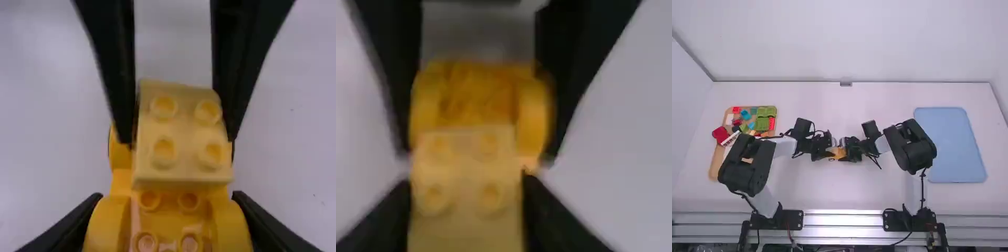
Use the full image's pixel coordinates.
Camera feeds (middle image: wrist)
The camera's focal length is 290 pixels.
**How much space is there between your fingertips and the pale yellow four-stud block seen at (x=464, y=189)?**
0.4 inches

